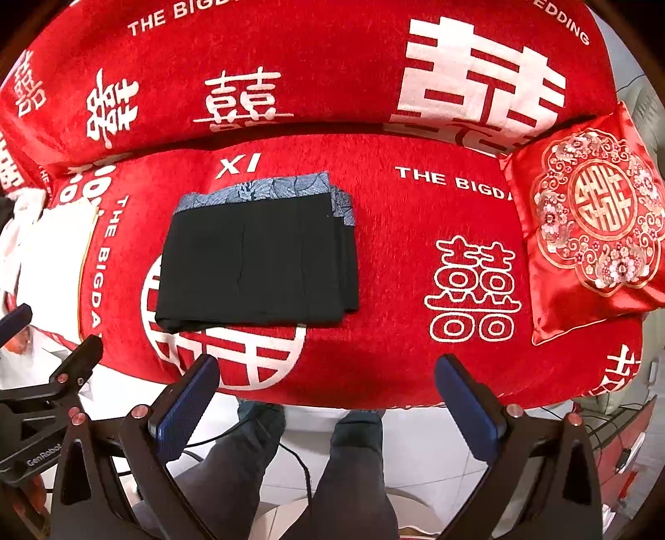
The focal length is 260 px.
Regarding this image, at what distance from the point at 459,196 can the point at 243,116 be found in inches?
16.72

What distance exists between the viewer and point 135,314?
370 millimetres

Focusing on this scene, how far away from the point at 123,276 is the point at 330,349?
0.413 m

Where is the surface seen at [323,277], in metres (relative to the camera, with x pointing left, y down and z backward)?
(0.004, -0.005, -0.293)

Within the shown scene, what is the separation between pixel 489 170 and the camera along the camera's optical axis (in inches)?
16.75

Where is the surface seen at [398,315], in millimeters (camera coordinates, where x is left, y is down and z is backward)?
(-103, 48, -357)

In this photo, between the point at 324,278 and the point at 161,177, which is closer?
the point at 324,278

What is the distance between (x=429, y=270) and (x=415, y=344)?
113 mm

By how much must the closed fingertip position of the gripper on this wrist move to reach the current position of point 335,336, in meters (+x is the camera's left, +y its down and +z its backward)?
(-0.010, 0.040, -0.225)

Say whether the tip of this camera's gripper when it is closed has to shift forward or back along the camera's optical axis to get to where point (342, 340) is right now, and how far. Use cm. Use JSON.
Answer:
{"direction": "forward", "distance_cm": 22.4}

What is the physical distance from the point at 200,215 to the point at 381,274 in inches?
11.04

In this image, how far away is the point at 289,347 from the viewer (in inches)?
13.96

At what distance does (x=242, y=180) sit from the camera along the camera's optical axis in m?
0.422

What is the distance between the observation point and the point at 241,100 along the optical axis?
1.192 feet

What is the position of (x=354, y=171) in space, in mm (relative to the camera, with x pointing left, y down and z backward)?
(-48, -193, -417)

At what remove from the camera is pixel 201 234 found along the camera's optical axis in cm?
32.3

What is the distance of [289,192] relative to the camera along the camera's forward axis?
1.051ft

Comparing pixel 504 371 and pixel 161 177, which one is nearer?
pixel 504 371

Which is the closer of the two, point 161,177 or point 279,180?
point 279,180

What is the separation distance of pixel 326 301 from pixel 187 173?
1.369ft

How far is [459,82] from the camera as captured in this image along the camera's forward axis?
0.302 metres

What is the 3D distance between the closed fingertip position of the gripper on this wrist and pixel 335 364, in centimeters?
23.9

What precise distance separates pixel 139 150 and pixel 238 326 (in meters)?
0.519

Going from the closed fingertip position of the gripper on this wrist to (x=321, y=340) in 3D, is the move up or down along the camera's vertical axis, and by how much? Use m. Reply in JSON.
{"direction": "down", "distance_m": 0.046}

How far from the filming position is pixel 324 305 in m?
0.286
